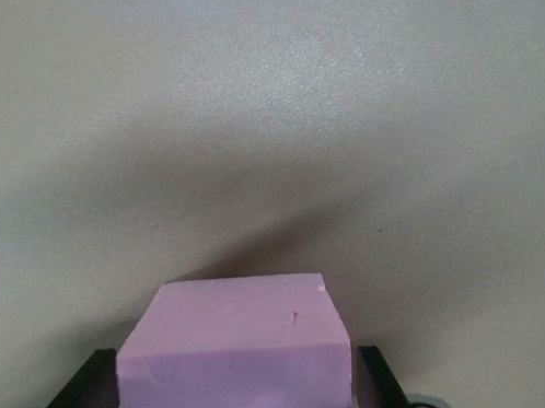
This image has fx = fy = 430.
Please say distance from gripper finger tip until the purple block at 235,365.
1.9 inches.

